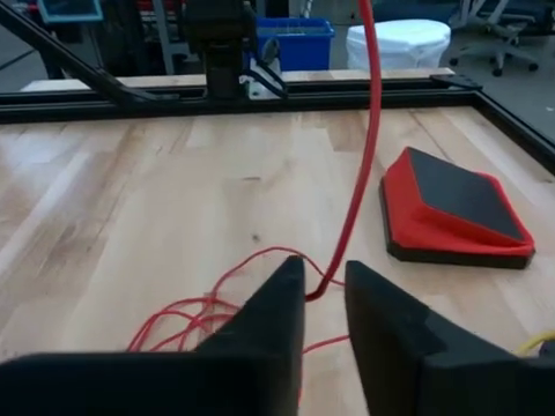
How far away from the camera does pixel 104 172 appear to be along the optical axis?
1.380 feet

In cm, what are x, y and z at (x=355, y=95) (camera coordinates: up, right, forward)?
(16.5, 11.4, 54.3)

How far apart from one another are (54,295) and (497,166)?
446mm

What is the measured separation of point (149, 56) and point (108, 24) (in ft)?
0.93

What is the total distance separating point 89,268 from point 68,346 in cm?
7.1

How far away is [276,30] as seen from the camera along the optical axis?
6.233 feet

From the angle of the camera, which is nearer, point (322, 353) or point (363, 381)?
point (363, 381)

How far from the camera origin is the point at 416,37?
4.797 feet

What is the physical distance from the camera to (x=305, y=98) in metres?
0.53

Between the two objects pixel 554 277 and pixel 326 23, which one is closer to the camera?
pixel 554 277

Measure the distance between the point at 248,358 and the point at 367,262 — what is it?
276 mm

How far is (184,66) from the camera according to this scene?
246.1 cm

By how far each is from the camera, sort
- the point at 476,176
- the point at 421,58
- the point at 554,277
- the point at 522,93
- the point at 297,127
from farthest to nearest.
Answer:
the point at 522,93 > the point at 421,58 > the point at 297,127 > the point at 476,176 > the point at 554,277

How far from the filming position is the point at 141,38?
92.33 inches

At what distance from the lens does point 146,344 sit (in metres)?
0.25

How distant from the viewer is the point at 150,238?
1.085 ft

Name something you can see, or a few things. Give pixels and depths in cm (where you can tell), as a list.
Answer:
- red cord [371,135]
- red-and-black wedge [457,210]: 28.5 cm

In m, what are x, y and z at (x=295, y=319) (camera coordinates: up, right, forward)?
(-0.021, 0.004, 0.072)
